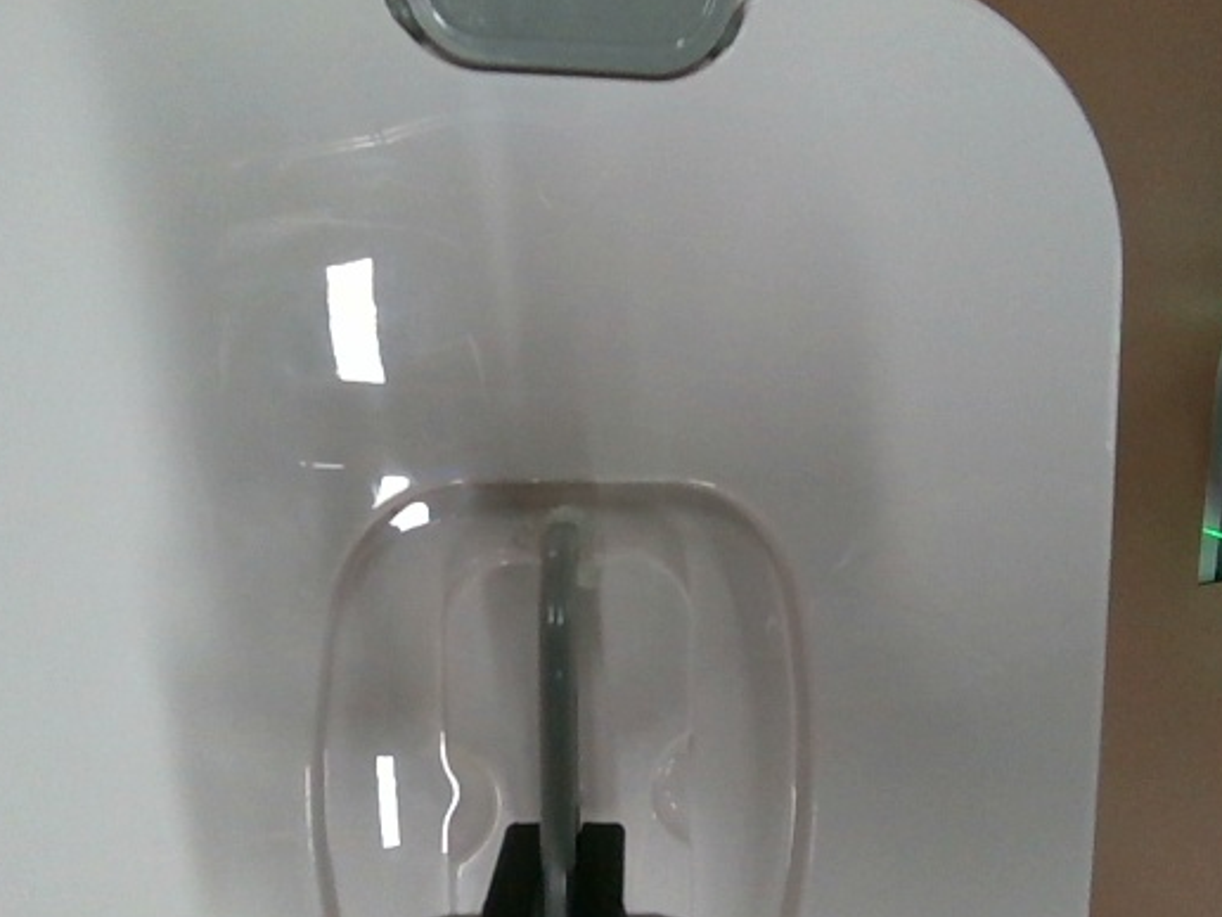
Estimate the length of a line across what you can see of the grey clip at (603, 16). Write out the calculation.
True span ≈ 6.3 cm
Endpoints: (394, 16), (740, 16)
Span in the image = 740 - 394 = 346 px
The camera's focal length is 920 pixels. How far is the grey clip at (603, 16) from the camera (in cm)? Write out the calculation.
Distance = focal length × true span / span in the image = 920 × 6.3 / 346 = 16.8 cm
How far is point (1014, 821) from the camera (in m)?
0.200
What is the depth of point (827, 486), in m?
0.190
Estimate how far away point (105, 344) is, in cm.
16.8
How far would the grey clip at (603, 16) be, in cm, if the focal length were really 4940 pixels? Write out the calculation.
Distance = focal length × true span / span in the image = 4940 × 6.3 / 346 = 89.9 cm
